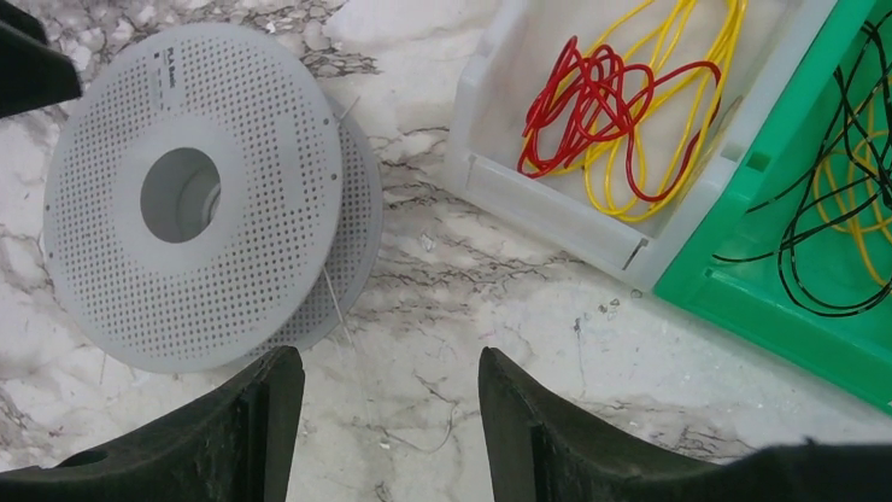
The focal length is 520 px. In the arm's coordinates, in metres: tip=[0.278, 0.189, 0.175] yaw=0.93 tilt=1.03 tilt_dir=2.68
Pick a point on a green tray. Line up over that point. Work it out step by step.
Green tray: pixel (856, 350)
Spot straight below the gripper: (479, 360)
Gap right in the picture ≈ 0.165 m
Gap up in the picture ≈ 0.002 m
Picture right, in the arm's axes = (cos(yaw), sin(yaw)) = (cos(0.93), sin(0.93)) = (0.598, 0.802)
Picture up, in the arm's axes = (-sin(yaw), cos(yaw)) = (-0.802, 0.598)
Move = gap right * picture right + gap up * picture up = 0.165 * (0.598, 0.802) + 0.002 * (-0.802, 0.598) = (0.097, 0.134) m
New position = tip + move = (0.278, 0.189) + (0.097, 0.134) = (0.375, 0.323) m
Distance to move = sqrt(0.097^2 + 0.134^2) = 0.165 m
Lined up to begin with (within 0.02 m)? 0.165 >= 0.02, so no
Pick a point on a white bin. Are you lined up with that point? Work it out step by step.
White bin: pixel (632, 250)
Spot straight below the gripper: (479, 360)
Gap right in the picture ≈ 0.081 m
Gap up in the picture ≈ 0.050 m
Picture right, in the arm's axes = (cos(yaw), sin(yaw)) = (cos(0.93), sin(0.93)) = (0.598, 0.802)
Picture up, in the arm's axes = (-sin(yaw), cos(yaw)) = (-0.802, 0.598)
Move = gap right * picture right + gap up * picture up = 0.081 * (0.598, 0.802) + 0.050 * (-0.802, 0.598) = (0.008, 0.095) m
New position = tip + move = (0.278, 0.189) + (0.008, 0.095) = (0.286, 0.284) m
Distance to move = sqrt(0.008^2 + 0.095^2) = 0.095 m
Lined up (within 0.02 m)? 0.095 >= 0.02, so no
